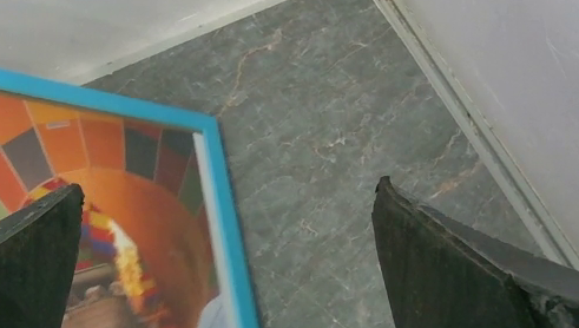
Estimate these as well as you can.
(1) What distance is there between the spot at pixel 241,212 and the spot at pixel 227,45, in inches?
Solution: ~9.3 inches
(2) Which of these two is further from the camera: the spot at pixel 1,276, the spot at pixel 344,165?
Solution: the spot at pixel 344,165
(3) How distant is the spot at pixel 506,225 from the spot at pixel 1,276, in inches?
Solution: ~20.8 inches
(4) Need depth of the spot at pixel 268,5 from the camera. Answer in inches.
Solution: ~27.4 inches
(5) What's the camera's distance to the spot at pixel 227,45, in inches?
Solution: ~26.5 inches
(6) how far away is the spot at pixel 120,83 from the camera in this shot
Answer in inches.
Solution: ~26.3 inches
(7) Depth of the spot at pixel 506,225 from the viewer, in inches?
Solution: ~21.4 inches
